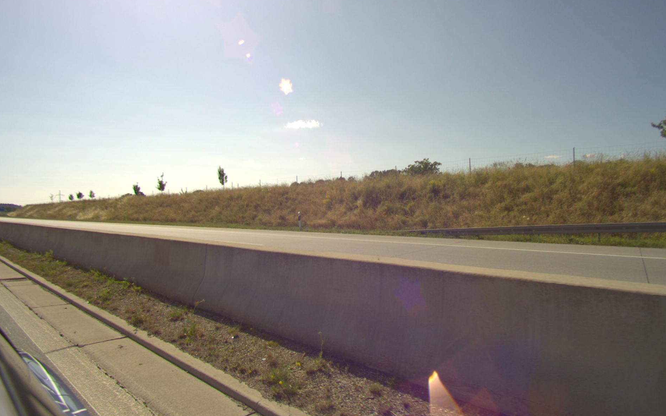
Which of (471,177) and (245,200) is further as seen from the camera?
(245,200)

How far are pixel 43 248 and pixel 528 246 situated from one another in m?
15.2

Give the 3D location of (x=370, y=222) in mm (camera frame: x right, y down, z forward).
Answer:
(2336, 883, 22187)

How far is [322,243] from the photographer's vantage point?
42.0 feet

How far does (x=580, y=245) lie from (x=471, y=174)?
11347 millimetres

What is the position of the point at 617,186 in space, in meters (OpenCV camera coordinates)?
(13.06, -0.95, 16.27)

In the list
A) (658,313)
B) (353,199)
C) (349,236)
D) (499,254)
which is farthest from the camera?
(353,199)

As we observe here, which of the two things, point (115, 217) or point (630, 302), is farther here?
point (115, 217)

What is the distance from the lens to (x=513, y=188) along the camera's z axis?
19.3m

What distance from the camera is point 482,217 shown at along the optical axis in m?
18.3

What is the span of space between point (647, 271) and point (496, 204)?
12532mm

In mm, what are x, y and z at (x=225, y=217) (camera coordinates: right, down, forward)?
(-10143, 902, 32978)

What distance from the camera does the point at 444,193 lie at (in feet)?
70.7

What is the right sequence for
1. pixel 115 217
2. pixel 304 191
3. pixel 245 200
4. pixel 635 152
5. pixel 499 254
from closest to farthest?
pixel 499 254, pixel 635 152, pixel 304 191, pixel 245 200, pixel 115 217

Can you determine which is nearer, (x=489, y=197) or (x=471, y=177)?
(x=489, y=197)

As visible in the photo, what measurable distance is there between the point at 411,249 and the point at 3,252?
1481 centimetres

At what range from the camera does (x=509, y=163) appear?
21.2m

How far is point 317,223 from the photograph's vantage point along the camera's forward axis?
24.4 metres

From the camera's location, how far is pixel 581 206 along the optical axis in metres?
15.8

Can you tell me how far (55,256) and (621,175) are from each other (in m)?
22.8

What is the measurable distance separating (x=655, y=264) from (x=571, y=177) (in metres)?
12.2

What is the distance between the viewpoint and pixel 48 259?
383 inches

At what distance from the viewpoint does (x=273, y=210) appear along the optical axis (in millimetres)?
30284
